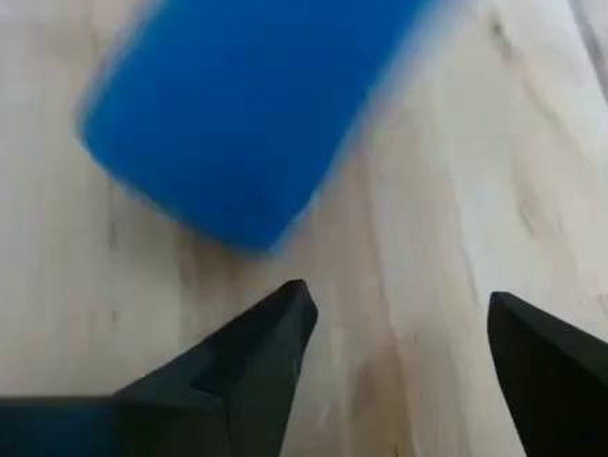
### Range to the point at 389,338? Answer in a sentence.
In camera coordinates, the point at 389,338 has a depth of 11.5 cm.

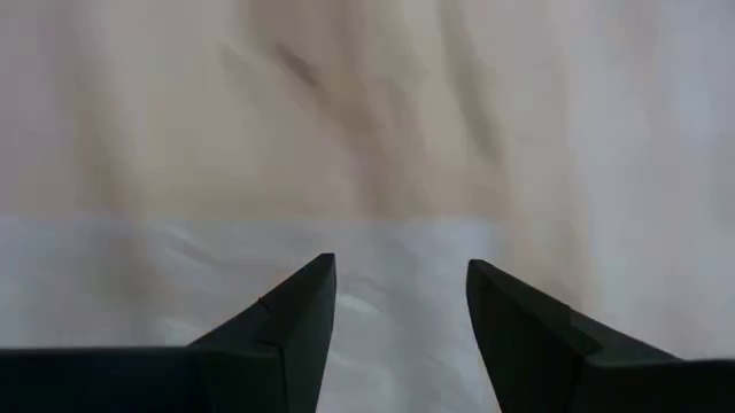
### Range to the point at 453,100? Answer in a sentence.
In camera coordinates, the point at 453,100 has a depth of 18.4 cm.

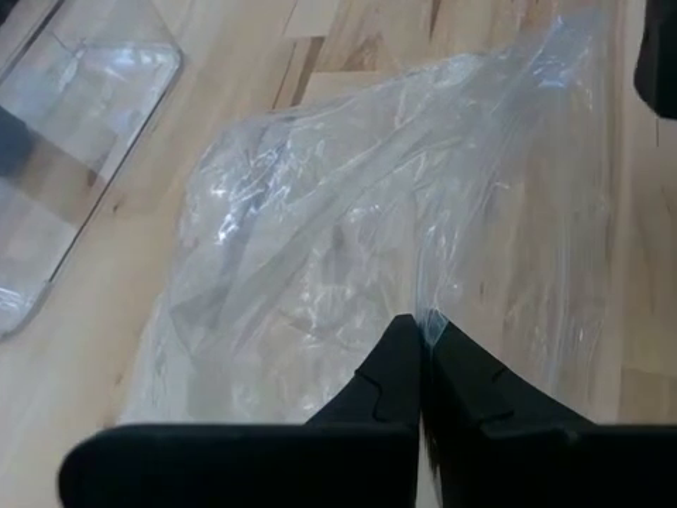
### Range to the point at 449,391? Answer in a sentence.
In camera coordinates, the point at 449,391 has a depth of 6.9 cm.

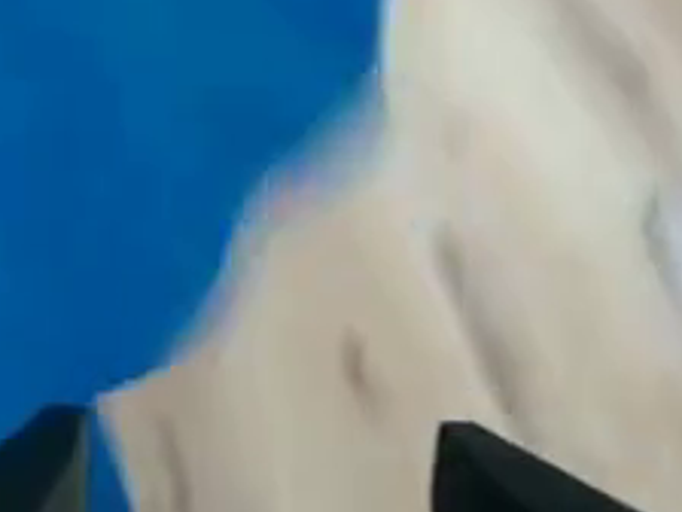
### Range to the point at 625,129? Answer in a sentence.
In camera coordinates, the point at 625,129 has a depth of 49.1 cm.

